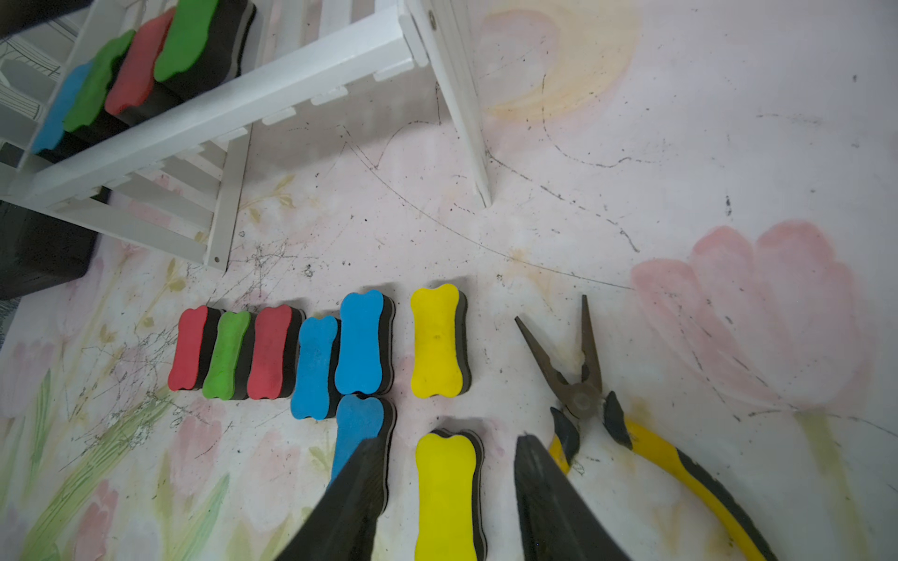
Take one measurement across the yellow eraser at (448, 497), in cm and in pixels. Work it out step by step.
Physical span ≈ 3.6 cm
Opposite edges: (419, 496), (479, 499)
Apparent span = √((479 − 419)² + (499 − 496)²) = 60 px
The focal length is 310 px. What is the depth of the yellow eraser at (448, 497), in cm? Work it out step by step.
Depth = focal length × physical span ÷ apparent span = 310 × 3.6 ÷ 60 = 18.6 cm
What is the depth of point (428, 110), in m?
0.304
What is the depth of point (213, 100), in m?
0.160
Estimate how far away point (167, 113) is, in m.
0.172
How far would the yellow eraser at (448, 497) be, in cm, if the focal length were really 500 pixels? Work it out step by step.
Depth = focal length × physical span ÷ apparent span = 500 × 3.6 ÷ 60 = 30.0 cm
